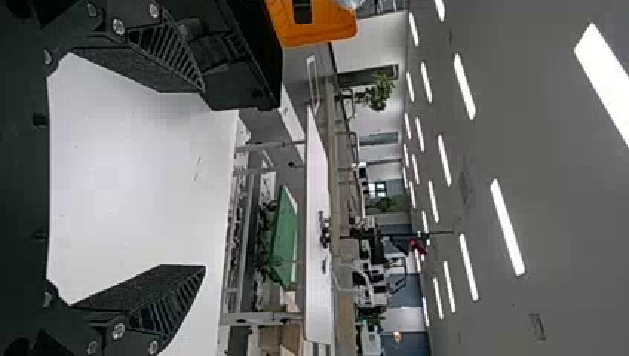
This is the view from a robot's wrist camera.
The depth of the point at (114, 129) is 42 centimeters.
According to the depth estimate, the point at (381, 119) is 1064 centimeters from the camera.
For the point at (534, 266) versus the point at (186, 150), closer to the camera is the point at (186, 150).
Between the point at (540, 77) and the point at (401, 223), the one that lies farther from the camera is the point at (401, 223).
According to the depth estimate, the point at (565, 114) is 277 centimeters from the camera.
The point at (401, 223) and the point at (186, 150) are 1158 centimeters apart.
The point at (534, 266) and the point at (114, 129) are 427 centimeters apart.
